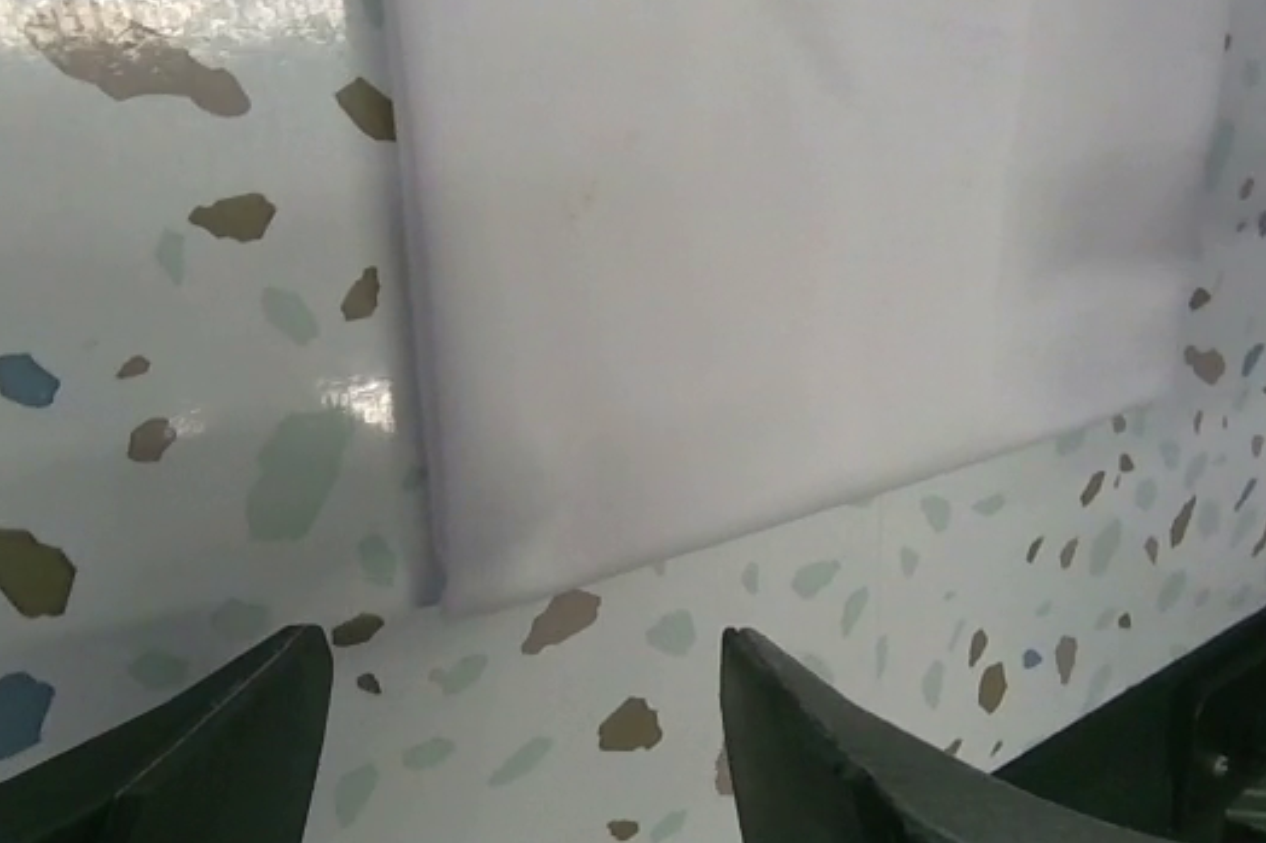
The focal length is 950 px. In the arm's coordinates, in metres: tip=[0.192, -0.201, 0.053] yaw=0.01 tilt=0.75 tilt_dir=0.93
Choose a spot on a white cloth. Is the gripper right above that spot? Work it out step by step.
White cloth: at (803, 196)
Spot straight below the gripper: (413, 556)
Offset right in the image ≈ 0.096 m
Offset up in the image ≈ 0.070 m
Image right, in the arm's axes = (cos(yaw), sin(yaw)) = (cos(0.01), sin(0.01)) = (1.000, 0.010)
Image up, in the arm's axes = (-sin(yaw), cos(yaw)) = (-0.010, 1.000)
Move = offset right × image right + offset up × image up = 0.096 × (1.000, 0.010) + 0.070 × (-0.010, 1.000) = (0.095, 0.071) m
Target = tip + move = (0.192, -0.201) + (0.095, 0.071) = (0.287, -0.130) m
Length of the move = √(0.095² + 0.071²) = 0.119 m
Lined up (within 0.02 m)? 0.119 ≥ 0.02, so no
